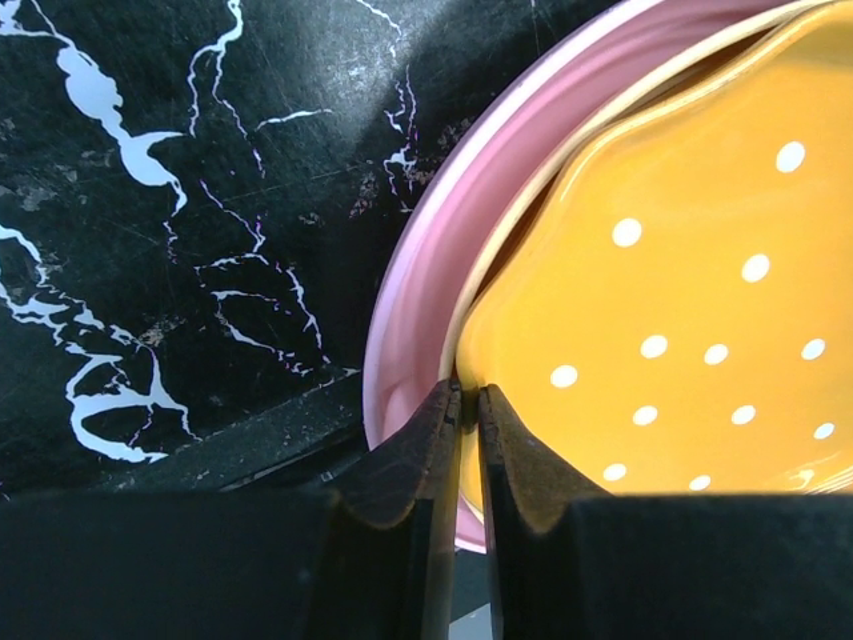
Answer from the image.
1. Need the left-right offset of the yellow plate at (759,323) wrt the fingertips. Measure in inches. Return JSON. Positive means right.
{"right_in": 3.4}
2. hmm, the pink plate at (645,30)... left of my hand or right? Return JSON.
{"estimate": "right"}
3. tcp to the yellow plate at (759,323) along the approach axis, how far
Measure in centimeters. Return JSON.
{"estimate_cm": 2.6}
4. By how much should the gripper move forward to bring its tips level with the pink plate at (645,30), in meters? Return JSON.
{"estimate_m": 0.034}
